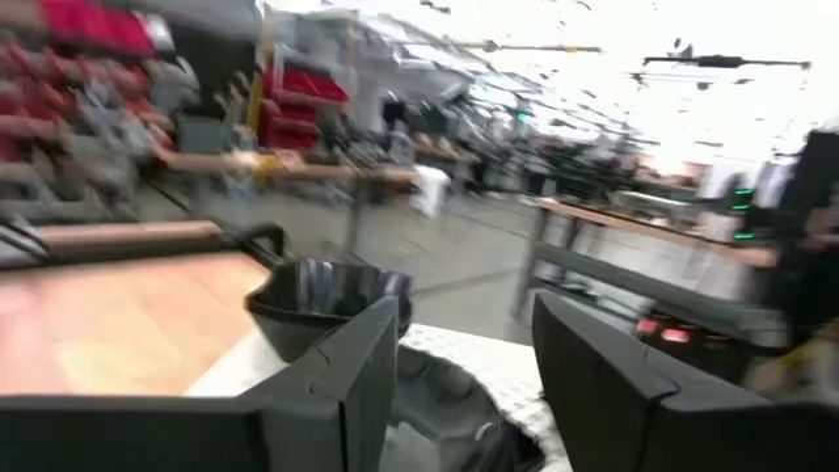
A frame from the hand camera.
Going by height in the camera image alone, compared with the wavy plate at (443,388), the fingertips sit higher.
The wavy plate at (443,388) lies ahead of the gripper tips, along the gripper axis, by 0.06 m.
